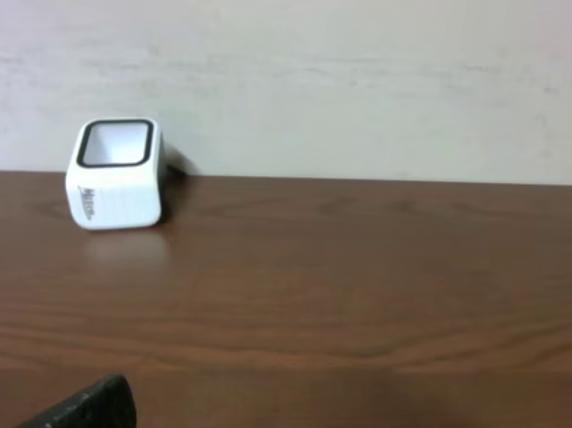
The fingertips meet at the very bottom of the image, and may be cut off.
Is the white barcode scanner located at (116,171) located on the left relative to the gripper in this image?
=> Yes.
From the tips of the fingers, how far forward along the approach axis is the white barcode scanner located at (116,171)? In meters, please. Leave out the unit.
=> 0.368
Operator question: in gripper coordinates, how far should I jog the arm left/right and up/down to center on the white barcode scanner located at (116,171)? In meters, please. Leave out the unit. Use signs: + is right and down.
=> (-0.243, 0.047)
